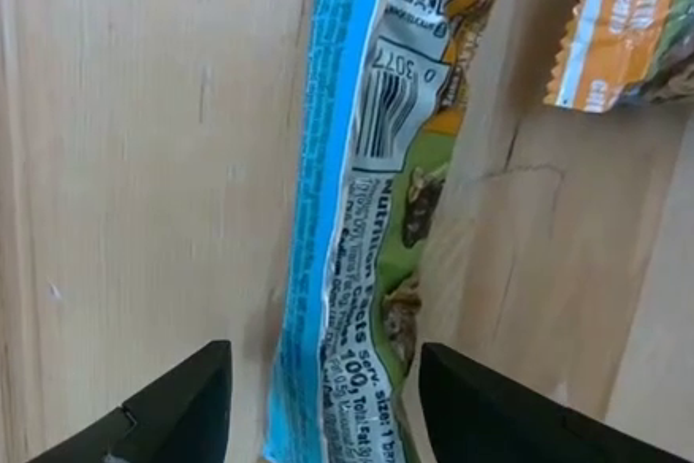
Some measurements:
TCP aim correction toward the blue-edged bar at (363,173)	0.3 centimeters right, 4.3 centimeters up
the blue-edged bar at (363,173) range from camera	8.1 centimeters
